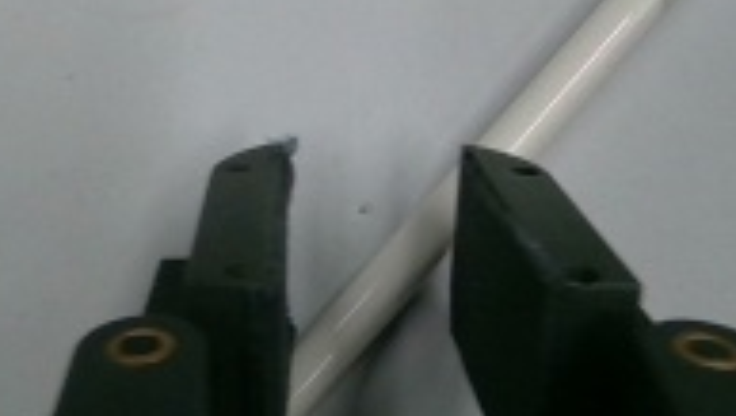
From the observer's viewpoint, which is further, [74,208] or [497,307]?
[74,208]

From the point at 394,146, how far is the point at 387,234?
0.53 inches

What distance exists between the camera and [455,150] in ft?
0.404

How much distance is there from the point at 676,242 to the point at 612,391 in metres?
0.057

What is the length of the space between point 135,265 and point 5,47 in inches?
1.56

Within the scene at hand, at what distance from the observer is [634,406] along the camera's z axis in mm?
69

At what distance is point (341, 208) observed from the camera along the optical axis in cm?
11.8

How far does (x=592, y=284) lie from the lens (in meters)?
0.071

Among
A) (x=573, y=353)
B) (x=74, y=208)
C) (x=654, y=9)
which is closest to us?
(x=573, y=353)

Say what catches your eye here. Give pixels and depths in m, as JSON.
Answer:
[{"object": "chopstick", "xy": [600, 51], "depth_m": 0.131}]

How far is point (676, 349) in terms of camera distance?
0.225ft

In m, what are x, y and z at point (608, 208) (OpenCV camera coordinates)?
(0.035, 0.000, 0.123)

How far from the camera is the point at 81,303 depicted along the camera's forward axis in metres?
0.109

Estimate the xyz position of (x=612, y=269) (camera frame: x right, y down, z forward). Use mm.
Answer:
(21, 5, 73)

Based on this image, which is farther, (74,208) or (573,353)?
(74,208)

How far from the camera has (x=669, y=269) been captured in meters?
0.122

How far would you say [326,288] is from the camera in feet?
0.374

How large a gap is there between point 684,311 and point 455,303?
4.3 centimetres
